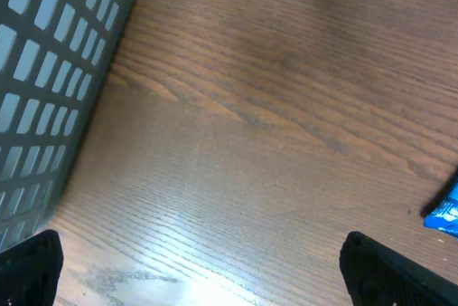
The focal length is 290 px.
left/right shift for the blue packet at (456, 218) - Right: 23.5 centimeters
axial distance tip to the blue packet at (456, 218) - 13.7 centimeters
